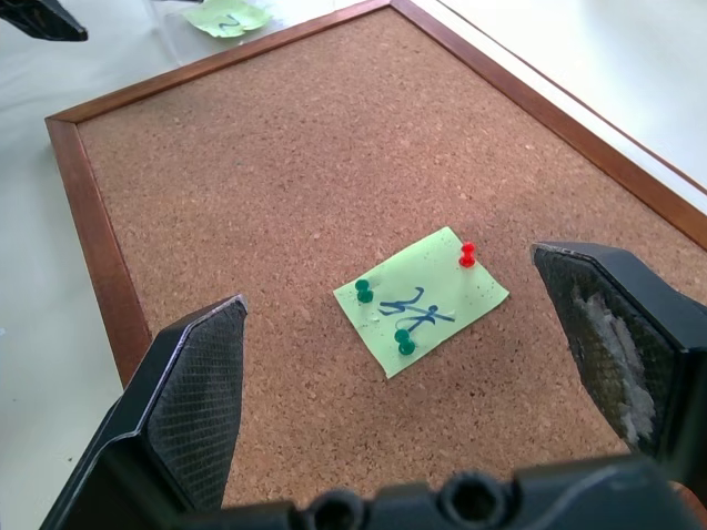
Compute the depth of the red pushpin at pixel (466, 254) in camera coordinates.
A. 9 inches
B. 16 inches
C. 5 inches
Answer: A
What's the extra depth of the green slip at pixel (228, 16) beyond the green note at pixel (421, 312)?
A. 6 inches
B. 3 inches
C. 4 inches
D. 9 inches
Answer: A
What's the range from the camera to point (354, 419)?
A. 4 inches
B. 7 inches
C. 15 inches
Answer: B
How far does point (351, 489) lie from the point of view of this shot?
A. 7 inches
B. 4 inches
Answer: A
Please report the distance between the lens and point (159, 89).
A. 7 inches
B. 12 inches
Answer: B
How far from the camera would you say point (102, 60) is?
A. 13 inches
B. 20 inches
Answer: A
